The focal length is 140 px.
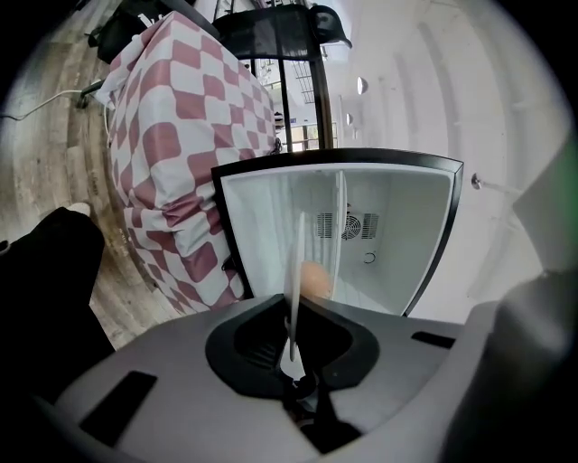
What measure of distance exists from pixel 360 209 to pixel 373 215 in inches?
1.85

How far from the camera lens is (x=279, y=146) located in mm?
620

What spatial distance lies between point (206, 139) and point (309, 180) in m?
0.285

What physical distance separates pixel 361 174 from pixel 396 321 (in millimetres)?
392

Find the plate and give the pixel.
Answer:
[296,271]

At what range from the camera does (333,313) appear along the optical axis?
2.77 inches

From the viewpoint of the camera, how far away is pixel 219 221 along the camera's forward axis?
291mm

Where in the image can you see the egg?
[314, 280]

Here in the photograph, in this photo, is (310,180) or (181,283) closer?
(181,283)

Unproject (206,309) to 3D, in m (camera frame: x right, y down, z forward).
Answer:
(-0.198, 0.192, 0.273)

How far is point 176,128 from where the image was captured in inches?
6.45

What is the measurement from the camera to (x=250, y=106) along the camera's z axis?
0.374 metres

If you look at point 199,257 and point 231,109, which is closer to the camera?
point 199,257

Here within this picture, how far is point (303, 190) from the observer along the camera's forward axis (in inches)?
15.92

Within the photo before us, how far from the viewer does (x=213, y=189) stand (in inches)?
10.21

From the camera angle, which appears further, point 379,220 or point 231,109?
point 379,220

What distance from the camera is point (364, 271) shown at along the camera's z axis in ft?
1.453

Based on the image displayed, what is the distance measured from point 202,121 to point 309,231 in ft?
1.382

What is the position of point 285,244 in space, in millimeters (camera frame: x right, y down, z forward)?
(-10, 53, 502)
